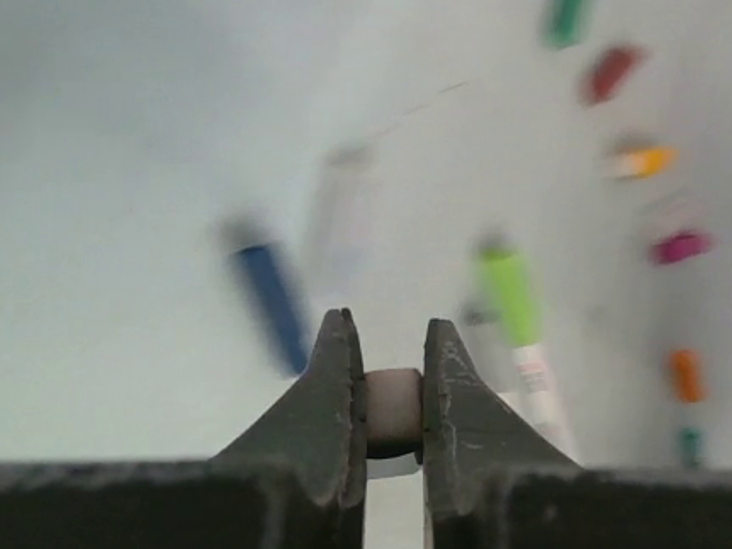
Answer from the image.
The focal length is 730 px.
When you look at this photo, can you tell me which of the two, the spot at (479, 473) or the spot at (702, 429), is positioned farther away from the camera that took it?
The spot at (702, 429).
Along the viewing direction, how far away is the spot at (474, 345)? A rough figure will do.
It's 28 cm away.
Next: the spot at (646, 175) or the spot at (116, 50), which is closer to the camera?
The spot at (116, 50) is nearer the lens.
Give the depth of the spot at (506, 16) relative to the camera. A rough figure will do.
The camera is 27 cm from the spot at (506, 16).
